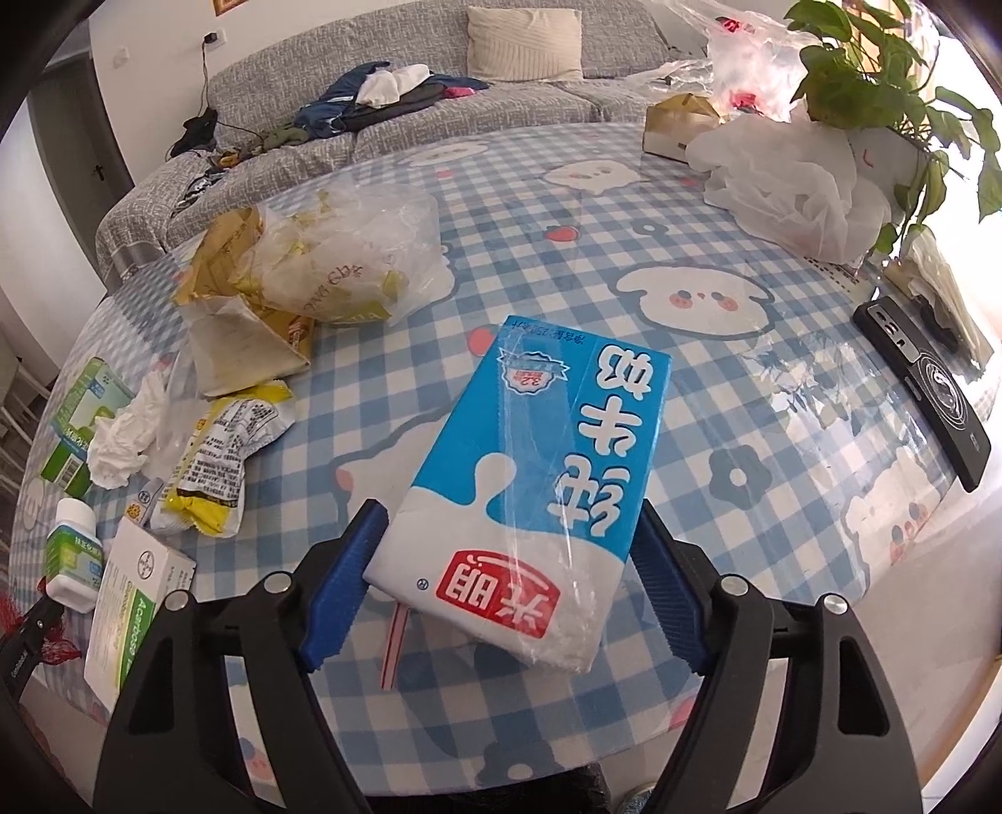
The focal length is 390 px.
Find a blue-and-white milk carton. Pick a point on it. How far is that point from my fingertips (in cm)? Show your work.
Where the fingertips would meet: pixel (513, 513), depth ≈ 12.9 cm
Blue-and-white milk carton: pixel (533, 476), depth ≈ 10.6 cm
Forward = object depth - fingertip depth = 10.6 - 12.9 = -2.3 cm
Right of the fingertips ≈ 0.5 cm
Down from the fingertips ≈ -1.7 cm
Total distance = sqrt(forward^2 + right^2 + down^2) = sqrt((-2.3)^2 + 0.5^2 + (-1.7)^2) = 2.9 cm
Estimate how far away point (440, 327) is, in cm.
20.8
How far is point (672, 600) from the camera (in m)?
0.078
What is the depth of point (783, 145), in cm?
25.0
